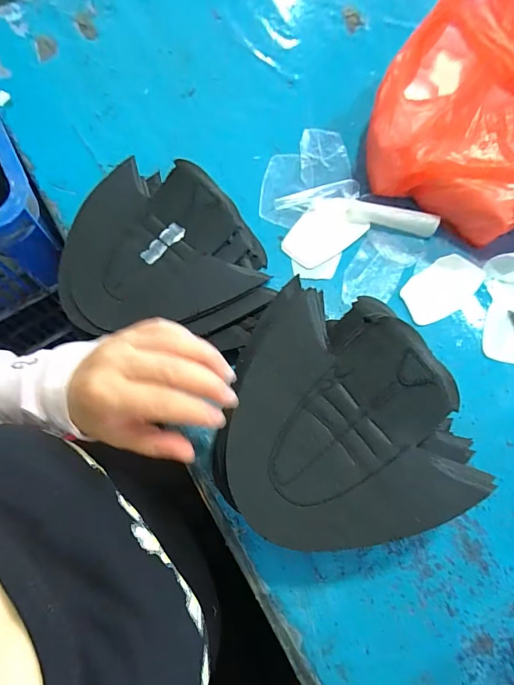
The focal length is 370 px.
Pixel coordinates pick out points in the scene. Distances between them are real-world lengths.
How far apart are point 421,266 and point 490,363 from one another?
124 mm

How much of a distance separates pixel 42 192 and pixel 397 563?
0.527 m

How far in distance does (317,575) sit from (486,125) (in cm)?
44.0

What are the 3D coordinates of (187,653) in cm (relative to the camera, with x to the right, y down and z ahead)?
(-3.8, 17.3, 17.4)

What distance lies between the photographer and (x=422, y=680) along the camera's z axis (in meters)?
0.263

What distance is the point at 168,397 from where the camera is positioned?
236 millimetres

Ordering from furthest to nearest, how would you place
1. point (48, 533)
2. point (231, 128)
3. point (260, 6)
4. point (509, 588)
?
1. point (260, 6)
2. point (231, 128)
3. point (509, 588)
4. point (48, 533)

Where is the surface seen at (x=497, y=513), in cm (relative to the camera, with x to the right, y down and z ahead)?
(22.5, 16.5, 32.3)

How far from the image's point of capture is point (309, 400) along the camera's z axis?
279 mm

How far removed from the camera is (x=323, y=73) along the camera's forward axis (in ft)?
1.724

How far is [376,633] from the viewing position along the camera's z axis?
0.278 meters

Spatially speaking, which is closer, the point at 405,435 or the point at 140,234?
the point at 405,435

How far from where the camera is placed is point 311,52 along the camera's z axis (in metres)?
0.538

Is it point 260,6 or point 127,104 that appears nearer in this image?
point 127,104

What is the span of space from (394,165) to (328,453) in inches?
11.57

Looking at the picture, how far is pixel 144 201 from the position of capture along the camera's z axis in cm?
40.7

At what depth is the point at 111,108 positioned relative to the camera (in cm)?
48.8

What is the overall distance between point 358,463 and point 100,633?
0.190m

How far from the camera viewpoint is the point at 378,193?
44.4 cm

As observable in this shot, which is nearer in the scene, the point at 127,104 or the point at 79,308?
the point at 79,308

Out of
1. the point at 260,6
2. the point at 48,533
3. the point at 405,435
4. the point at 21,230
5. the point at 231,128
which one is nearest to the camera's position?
the point at 48,533

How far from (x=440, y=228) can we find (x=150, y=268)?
0.310 m

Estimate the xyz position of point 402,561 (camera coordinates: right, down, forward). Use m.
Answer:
(0.132, 0.202, 0.303)
